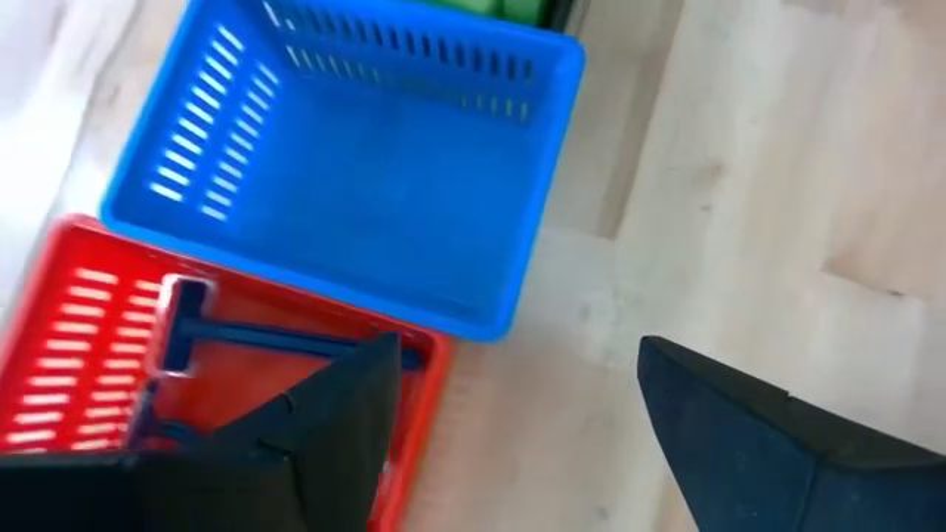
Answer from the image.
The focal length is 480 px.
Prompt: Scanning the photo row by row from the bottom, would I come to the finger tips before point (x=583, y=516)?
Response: no

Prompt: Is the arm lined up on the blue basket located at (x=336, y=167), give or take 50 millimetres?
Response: no

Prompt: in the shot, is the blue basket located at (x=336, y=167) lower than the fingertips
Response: no

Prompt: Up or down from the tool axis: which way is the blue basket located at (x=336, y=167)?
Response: up

